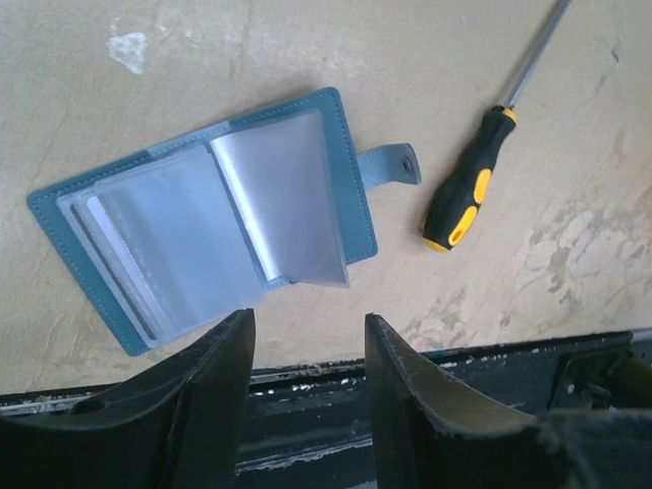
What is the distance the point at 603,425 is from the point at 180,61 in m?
0.220

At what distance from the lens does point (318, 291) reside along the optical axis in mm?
291

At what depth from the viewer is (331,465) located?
1.146ft

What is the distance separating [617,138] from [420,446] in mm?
409

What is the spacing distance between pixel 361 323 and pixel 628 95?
29.1 centimetres

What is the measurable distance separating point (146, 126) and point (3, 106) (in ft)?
0.184

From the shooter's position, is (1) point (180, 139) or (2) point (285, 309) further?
(2) point (285, 309)

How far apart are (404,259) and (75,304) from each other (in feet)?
0.678

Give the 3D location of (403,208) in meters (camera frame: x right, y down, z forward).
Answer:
(0.053, -0.024, 0.297)

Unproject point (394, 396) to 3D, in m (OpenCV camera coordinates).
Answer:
(0.013, 0.029, 0.083)

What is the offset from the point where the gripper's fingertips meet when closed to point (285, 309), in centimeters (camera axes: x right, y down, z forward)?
(-2.0, 1.6, 13.7)

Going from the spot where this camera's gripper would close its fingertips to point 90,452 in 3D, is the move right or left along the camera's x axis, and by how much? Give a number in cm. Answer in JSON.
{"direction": "left", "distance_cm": 1.9}

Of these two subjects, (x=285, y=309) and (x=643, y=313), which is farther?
(x=643, y=313)

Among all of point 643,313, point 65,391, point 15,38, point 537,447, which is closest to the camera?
point 537,447

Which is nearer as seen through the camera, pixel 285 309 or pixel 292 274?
pixel 292 274

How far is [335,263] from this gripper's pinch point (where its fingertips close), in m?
0.112

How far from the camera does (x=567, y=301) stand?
42.9 centimetres

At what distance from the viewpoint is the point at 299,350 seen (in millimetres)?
303

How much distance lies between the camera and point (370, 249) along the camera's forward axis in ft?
0.833

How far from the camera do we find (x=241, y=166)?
225mm

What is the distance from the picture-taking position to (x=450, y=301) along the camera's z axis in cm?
35.3

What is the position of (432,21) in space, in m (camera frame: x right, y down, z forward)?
(0.063, -0.131, 0.256)

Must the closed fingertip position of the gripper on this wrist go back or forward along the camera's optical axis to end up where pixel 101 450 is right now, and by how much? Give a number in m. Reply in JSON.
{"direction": "back", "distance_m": 0.101}

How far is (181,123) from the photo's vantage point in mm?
217

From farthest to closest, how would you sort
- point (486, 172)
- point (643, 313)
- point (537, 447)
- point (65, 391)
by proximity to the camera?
point (643, 313), point (486, 172), point (65, 391), point (537, 447)

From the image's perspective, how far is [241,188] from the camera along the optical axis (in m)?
0.229

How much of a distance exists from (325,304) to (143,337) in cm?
11.6
